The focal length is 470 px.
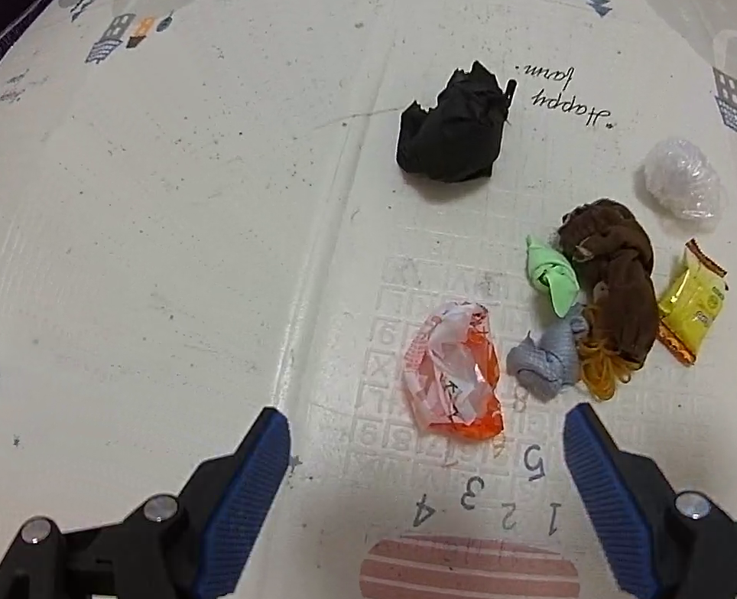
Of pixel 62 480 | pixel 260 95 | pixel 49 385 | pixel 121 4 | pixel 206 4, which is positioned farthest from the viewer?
pixel 121 4

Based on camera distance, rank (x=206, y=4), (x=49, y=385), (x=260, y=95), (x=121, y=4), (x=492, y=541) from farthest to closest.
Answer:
(x=121, y=4) → (x=206, y=4) → (x=260, y=95) → (x=49, y=385) → (x=492, y=541)

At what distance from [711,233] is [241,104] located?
476 mm

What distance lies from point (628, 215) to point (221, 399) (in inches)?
13.71

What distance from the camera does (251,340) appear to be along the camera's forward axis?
35.7 cm

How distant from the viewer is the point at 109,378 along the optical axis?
0.361 meters

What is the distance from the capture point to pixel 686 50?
41.3cm

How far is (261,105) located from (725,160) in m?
0.480

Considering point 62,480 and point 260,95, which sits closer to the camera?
point 62,480

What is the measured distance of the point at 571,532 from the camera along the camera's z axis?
0.287 meters

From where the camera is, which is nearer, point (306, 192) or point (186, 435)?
point (186, 435)

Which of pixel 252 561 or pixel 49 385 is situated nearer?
pixel 252 561

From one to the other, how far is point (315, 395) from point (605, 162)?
0.324 metres

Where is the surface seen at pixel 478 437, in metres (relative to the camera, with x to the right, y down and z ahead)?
(0.076, 0.098, 0.315)

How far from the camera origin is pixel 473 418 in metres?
0.304

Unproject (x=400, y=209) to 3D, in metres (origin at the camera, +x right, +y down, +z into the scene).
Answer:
(0.025, -0.073, 0.380)

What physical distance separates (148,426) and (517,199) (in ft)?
1.181

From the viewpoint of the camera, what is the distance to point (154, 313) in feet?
1.231

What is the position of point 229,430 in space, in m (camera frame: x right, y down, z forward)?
(-0.107, 0.098, 0.336)

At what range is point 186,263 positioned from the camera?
1.267 ft

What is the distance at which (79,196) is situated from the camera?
43.0cm

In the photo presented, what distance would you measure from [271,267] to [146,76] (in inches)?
12.77

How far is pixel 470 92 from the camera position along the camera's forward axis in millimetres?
347
